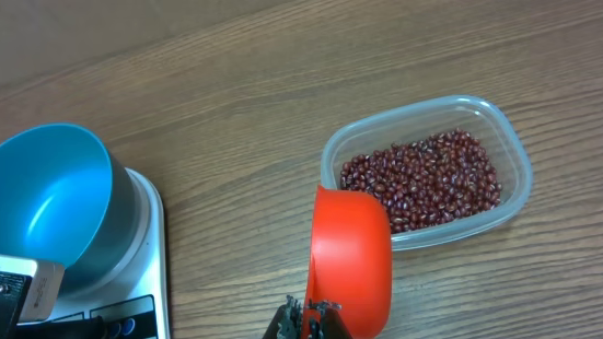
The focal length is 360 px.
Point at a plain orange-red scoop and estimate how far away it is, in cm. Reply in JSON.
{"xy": [348, 262], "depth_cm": 11.4}
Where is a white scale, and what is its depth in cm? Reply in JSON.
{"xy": [154, 252], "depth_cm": 35.4}
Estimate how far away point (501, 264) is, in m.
0.314
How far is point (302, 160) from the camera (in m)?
0.391
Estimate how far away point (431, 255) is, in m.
0.328
